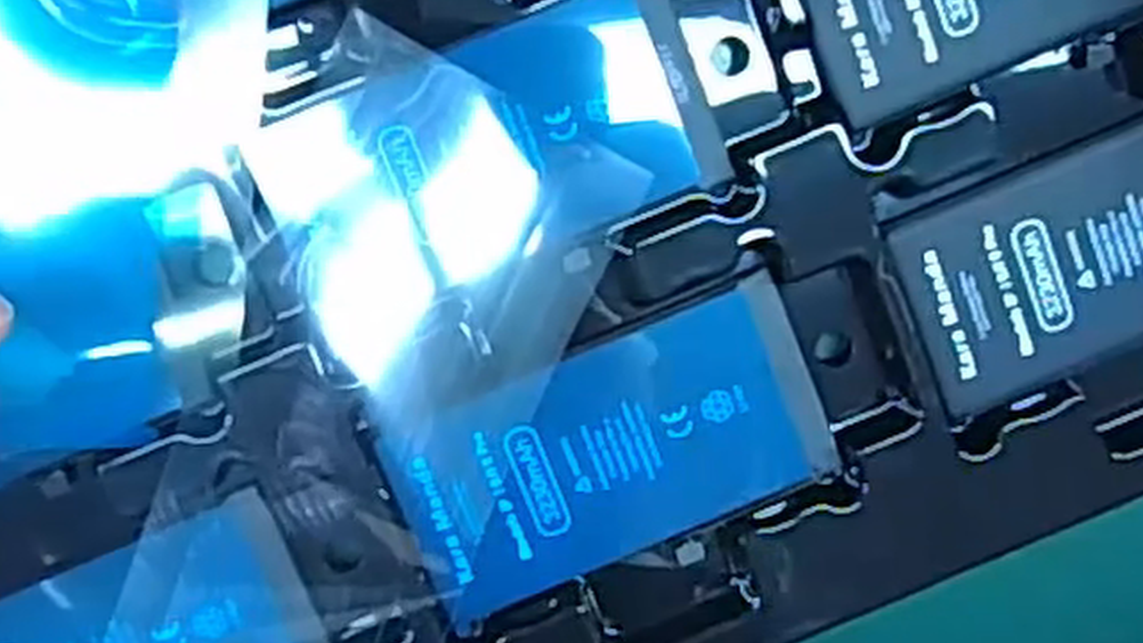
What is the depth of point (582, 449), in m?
0.245
